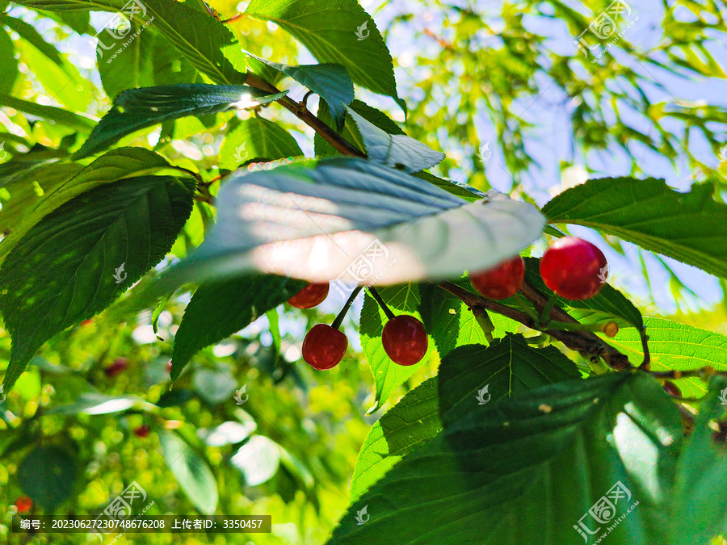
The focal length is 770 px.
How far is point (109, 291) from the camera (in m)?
0.18
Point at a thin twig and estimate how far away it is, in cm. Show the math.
Pixel: (306, 117)
Edges: (248, 73), (364, 156)
Apparent span = √((364 − 248)² + (156 − 73)²) = 143 px
True span ≈ 3.8 cm
Distance from the camera = focal length × true span / apparent span = 770 × 3.8 / 143 = 20.5 cm
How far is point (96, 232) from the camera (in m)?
0.19
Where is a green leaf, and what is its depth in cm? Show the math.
Pixel: (355, 226)
Edges: (216, 226), (542, 226)
Apparent span = 542 − 216 = 326 px
True span ≈ 5.1 cm
Distance from the camera = focal length × true span / apparent span = 770 × 5.1 / 326 = 12.0 cm
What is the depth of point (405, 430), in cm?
19.7
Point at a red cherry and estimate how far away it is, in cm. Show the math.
Pixel: (573, 268)
Edges: (543, 256), (605, 280)
Apparent span = √((605 − 543)² + (280 − 256)²) = 66 px
True span ≈ 1.5 cm
Distance from the camera = focal length × true span / apparent span = 770 × 1.5 / 66 = 17.5 cm
